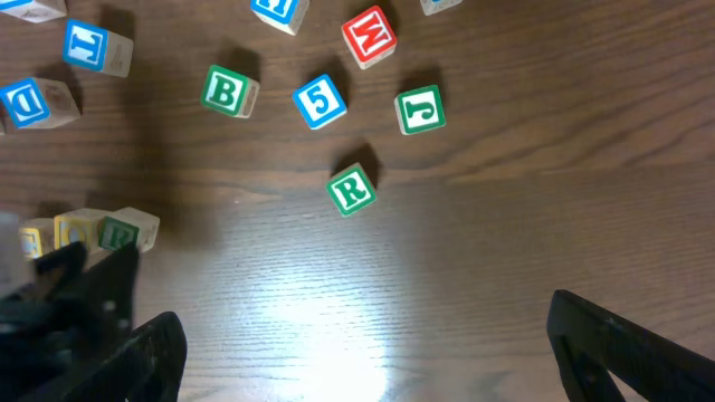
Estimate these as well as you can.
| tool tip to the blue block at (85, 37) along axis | 8.3 inches. |
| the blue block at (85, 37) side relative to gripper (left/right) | Left. |
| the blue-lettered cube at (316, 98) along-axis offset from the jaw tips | 7.8 inches. |
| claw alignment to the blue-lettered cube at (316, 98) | 1.1 inches left, 1.1 inches up. |
